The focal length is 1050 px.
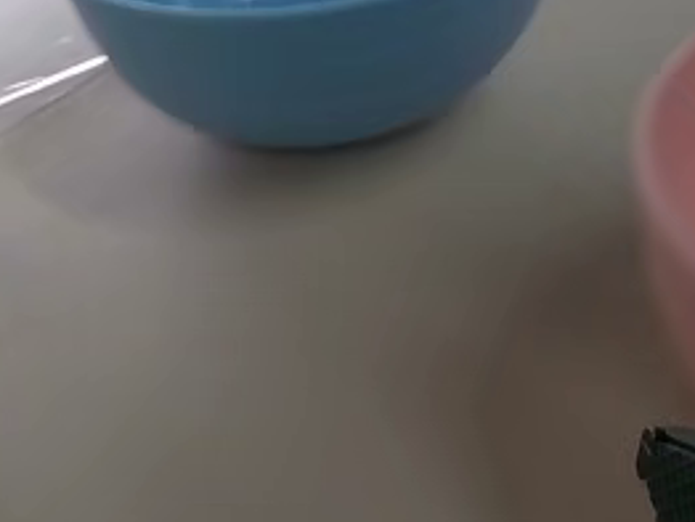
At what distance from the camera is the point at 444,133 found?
283mm

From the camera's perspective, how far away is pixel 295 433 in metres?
0.206

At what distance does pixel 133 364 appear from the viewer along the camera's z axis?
227mm

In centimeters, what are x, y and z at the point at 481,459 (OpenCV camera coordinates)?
(2.4, 3.7, 19.7)

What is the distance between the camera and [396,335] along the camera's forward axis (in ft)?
0.739

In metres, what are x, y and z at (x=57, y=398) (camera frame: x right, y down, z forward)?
(-0.063, 0.030, 0.220)

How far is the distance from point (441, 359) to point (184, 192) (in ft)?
0.312

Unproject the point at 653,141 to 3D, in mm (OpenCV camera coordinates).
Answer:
(52, -20, 193)

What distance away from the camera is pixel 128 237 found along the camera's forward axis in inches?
10.46

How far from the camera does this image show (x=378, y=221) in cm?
25.7

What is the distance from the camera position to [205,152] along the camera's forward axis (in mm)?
293

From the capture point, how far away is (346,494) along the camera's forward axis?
7.64 inches

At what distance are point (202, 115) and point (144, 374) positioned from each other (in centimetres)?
7.5

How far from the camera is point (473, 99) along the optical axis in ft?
0.962
